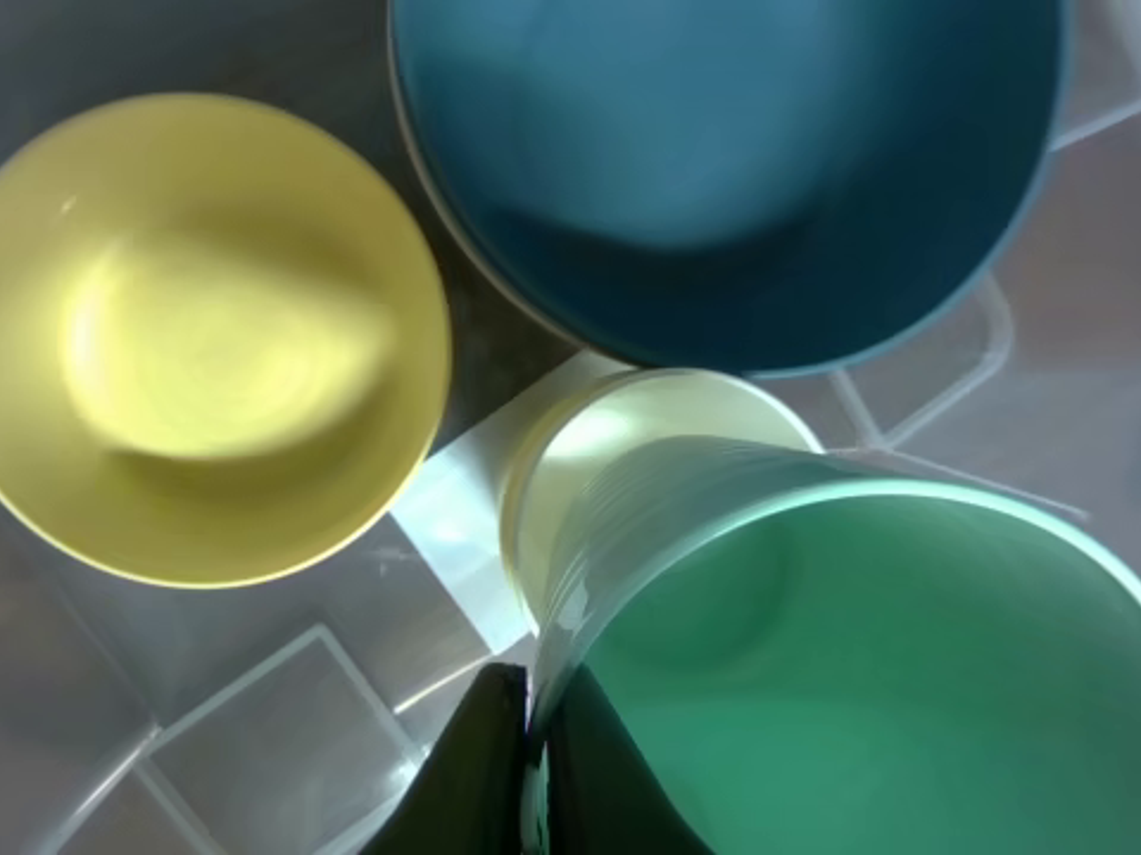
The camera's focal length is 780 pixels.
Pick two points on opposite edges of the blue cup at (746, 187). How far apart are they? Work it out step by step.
Real span ≈ 15.0 cm
Edges: (429, 187), (1032, 187)
Span in the image = 1032 − 429 = 603 px
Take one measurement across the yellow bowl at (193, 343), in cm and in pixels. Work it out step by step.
Real span ≈ 12.0 cm
Edges: (192, 96), (192, 585)
Span in the image = 585 − 96 = 489 px
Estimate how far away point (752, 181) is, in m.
0.245
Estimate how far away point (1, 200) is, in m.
0.180
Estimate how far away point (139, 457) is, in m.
0.224
